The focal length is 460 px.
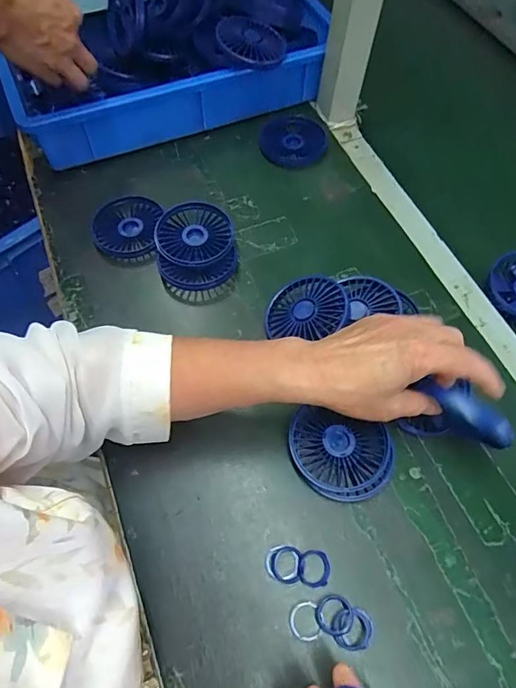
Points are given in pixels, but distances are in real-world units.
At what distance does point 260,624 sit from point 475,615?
0.169 m

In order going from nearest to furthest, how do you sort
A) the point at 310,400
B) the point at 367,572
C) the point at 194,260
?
the point at 310,400 → the point at 367,572 → the point at 194,260

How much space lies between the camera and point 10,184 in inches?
33.99

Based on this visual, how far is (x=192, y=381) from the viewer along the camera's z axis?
33.4 centimetres

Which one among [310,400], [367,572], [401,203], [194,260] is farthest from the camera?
[401,203]

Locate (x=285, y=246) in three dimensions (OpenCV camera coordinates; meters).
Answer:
(0.032, -0.114, 0.533)

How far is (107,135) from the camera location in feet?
1.924

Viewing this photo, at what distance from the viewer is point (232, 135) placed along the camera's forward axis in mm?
623

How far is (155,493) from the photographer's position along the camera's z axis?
405 mm

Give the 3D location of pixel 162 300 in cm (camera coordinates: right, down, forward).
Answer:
(-10.6, -4.8, 50.6)

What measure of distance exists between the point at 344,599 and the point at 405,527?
0.262ft

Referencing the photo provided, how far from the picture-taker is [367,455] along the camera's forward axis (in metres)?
0.406

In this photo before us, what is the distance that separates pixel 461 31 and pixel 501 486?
2.033 ft

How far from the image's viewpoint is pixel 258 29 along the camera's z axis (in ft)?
1.912

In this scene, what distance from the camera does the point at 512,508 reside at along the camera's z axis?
397 millimetres

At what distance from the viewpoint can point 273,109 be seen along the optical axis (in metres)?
0.645

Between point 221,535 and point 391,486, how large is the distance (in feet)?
0.512

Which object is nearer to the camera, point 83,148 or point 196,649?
point 196,649

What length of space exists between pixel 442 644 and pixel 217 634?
17.5 cm

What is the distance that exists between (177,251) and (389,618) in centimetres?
40.1

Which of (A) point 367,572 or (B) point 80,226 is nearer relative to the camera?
(A) point 367,572

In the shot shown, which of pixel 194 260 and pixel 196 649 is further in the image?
pixel 194 260

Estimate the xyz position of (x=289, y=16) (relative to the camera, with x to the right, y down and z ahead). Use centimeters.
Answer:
(4.5, -46.3, 65.0)
